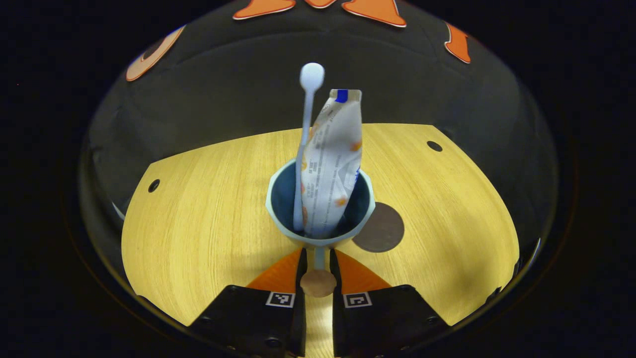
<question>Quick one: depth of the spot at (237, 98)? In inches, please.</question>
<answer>Looks like 11.7 in.</answer>
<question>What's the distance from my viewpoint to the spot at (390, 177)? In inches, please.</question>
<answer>About 12.4 in.</answer>
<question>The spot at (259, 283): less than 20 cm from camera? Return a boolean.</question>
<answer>true</answer>
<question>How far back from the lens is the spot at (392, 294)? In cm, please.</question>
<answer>About 6.1 cm.</answer>
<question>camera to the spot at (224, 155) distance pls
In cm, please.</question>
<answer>38.9 cm from the camera.</answer>
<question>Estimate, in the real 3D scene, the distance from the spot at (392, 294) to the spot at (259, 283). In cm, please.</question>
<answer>Around 8.3 cm.</answer>
